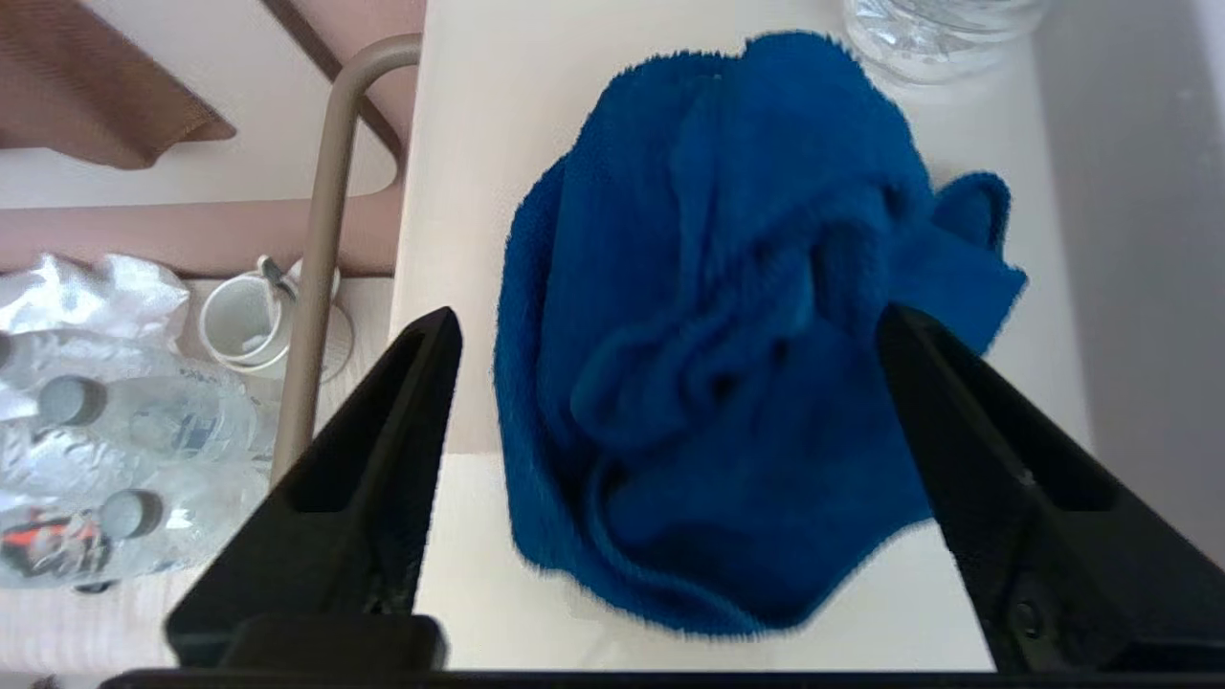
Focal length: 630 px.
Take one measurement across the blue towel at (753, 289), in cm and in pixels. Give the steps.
True size ~ 13.9 cm
Opposite edges: (623, 609), (848, 56)
Size in the image = sqrt((848 - 623)**2 + (609 - 56)**2) = 597 px
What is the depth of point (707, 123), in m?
0.127
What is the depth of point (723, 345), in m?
0.135
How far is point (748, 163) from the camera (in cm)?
12.1
